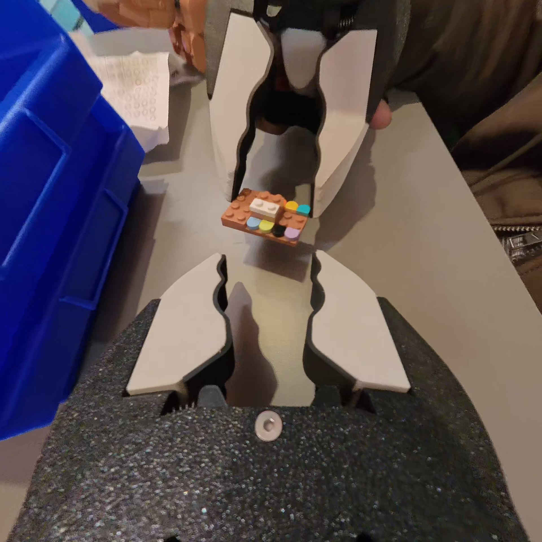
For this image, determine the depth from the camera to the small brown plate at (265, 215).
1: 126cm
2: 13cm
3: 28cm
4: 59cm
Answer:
2
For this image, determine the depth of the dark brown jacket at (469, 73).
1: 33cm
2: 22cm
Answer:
2
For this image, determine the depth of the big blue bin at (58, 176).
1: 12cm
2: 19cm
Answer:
1
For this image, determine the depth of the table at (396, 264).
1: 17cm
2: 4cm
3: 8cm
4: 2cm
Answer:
1
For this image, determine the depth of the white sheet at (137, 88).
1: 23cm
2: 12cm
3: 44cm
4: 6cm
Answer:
1
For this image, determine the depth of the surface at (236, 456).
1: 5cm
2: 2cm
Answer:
1
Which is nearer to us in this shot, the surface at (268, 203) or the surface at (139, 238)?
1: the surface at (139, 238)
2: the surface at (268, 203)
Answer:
2
